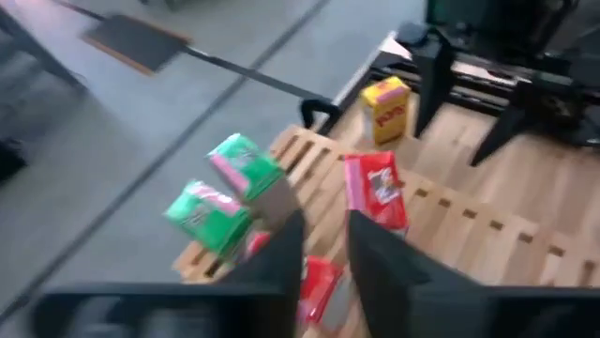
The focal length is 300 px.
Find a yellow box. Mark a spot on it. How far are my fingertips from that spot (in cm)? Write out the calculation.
Where the fingertips would meet: at (330, 224), depth: about 11.0 cm
Yellow box: at (384, 97), depth: about 51.7 cm
Forward = object depth - fingertip depth = 51.7 - 11.0 = 40.7 cm
Right of the fingertips: about 13.1 cm
Down from the fingertips: about -14.6 cm
Distance = sqrt(forward^2 + right^2 + down^2) = sqrt(40.7^2 + 13.1^2 + (-14.6)^2) = 45.2 cm
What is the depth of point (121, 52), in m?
2.78
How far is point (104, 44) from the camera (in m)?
2.93
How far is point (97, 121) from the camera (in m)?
2.29
